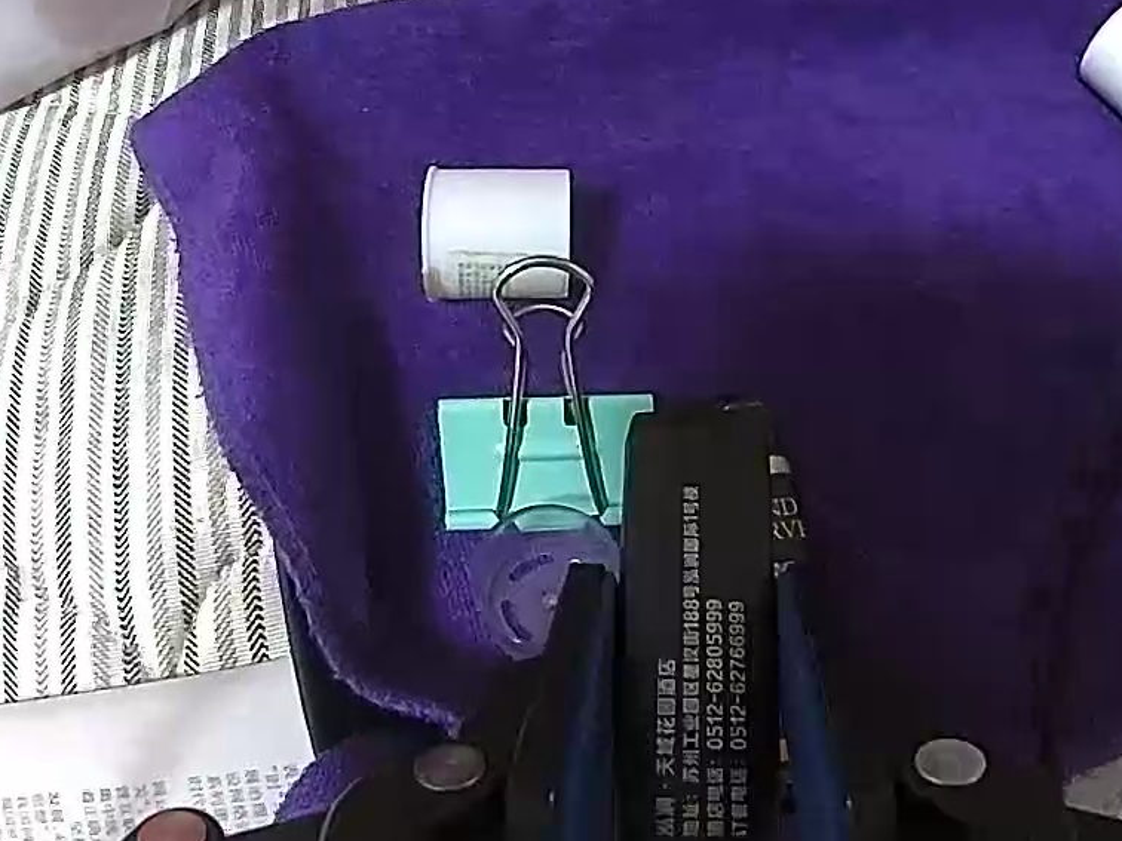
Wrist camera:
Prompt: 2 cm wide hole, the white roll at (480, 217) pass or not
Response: no

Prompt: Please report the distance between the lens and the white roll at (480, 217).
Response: The z-distance from the camera to the white roll at (480, 217) is 18.2 cm.

